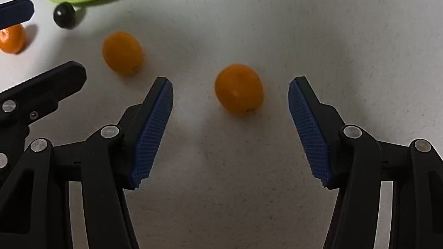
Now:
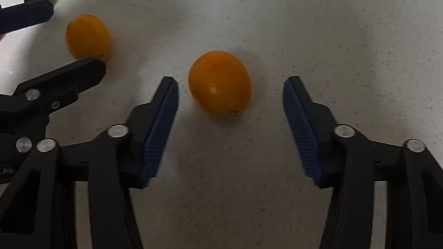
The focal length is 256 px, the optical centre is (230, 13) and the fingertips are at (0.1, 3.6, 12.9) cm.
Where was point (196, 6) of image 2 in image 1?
[213, 28]
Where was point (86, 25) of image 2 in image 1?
[122, 41]
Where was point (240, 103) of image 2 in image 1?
[255, 104]
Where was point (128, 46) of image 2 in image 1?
[157, 60]
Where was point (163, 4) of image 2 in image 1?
[185, 26]
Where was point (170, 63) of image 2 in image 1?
[195, 75]
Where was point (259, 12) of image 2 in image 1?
[266, 33]
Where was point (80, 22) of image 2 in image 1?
[116, 38]
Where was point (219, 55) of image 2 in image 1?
[239, 68]
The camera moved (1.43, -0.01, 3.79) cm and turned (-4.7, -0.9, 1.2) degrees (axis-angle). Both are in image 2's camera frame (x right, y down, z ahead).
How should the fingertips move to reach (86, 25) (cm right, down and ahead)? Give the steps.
Same point in image 1: (122, 41)
Lens distortion: too large to triangulate
Depth ≈ 14.8 cm
Right of the camera ≈ -9.4 cm
Down from the camera ≈ 0.8 cm
Offset = (right, down, depth) - fingertips = (-9.4, 0.8, 14.8) - (0.1, 3.6, 12.9) = (-9.5, -2.8, 1.9) cm
Between the fingers? no
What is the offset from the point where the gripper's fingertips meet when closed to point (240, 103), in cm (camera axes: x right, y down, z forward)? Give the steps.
Same point in image 1: (255, 104)
Lens distortion: small
With the camera's turn undone = (255, 104) rotated by (4.7, 0.9, -1.2) degrees = (260, 81)
Parallax in y = 81 - 103 = -22 px
Pixels from centre = 81 - 13 = 68 px
Depth = (focal length × move down - pixels from centre × move ahead) / parallax = (256 × (-0.01) - 68 × 3.79) / (-22) = (-2.56 - 257.72) / (-22) = -260.28 / (-22) = 11.8 cm
Right of the camera ≈ 0.5 cm
Down from the camera ≈ 4.4 cm
Offset = (right, down, depth) - fingertips = (0.5, 4.4, 11.8) - (0.1, 3.6, 12.9) = (0.4, 0.8, -1.1) cm
Between the fingers? yes
